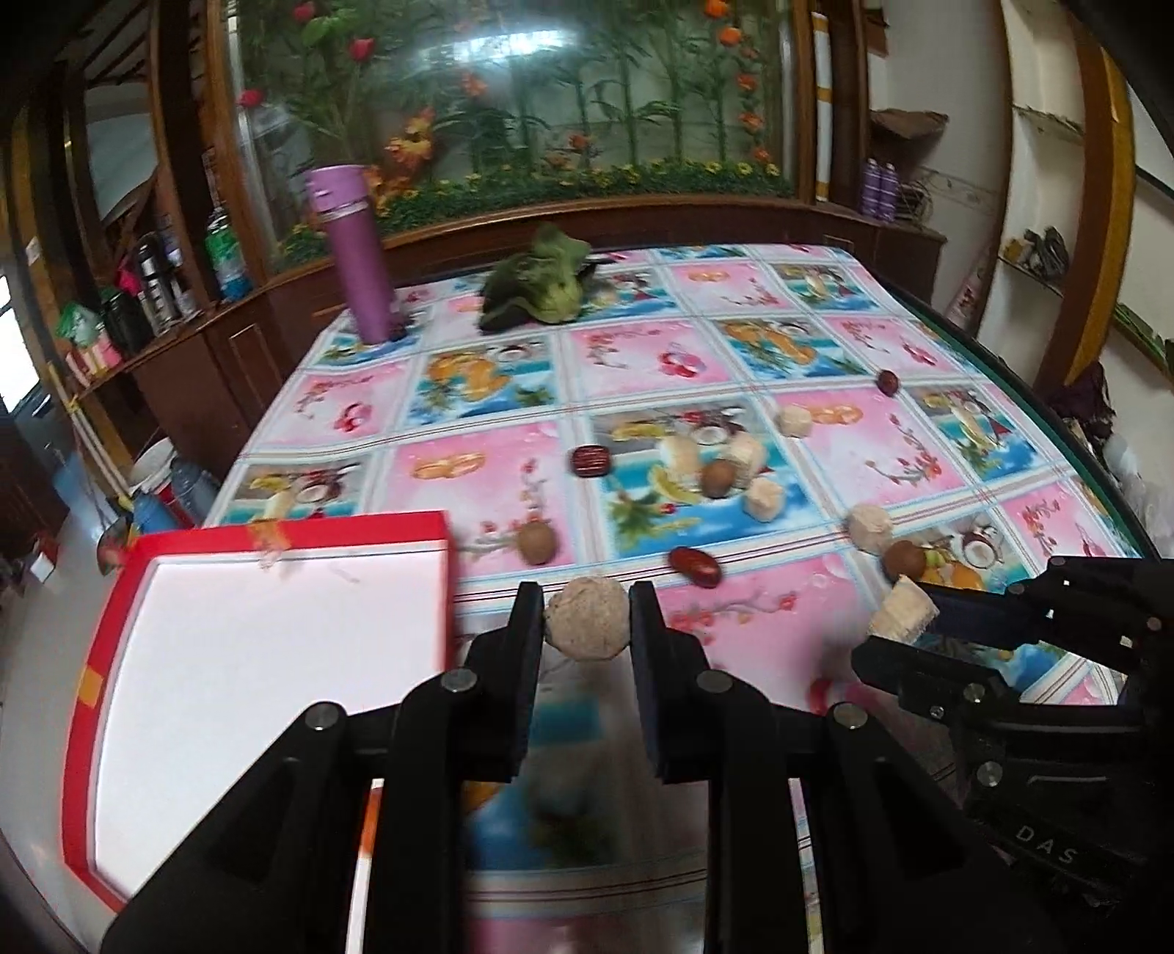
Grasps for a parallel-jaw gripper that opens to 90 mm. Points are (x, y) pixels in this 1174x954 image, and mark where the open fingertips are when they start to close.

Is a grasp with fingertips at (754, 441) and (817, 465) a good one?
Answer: No

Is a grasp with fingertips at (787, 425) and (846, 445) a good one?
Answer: No

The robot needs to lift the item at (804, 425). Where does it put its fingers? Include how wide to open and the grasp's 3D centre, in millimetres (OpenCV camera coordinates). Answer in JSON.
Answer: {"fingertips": [[762, 417], [823, 435]], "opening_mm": 47, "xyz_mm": [151, -41, 296]}

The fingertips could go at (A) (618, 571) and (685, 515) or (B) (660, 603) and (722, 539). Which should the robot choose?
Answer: B

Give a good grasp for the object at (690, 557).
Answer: [[673, 594], [711, 546]]

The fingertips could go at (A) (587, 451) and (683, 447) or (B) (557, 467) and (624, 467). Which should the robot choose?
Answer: B

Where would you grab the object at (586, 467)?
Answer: [[536, 476], [642, 458]]

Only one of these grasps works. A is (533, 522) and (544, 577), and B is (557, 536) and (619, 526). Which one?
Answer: A

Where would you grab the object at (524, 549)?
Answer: [[492, 556], [587, 541]]

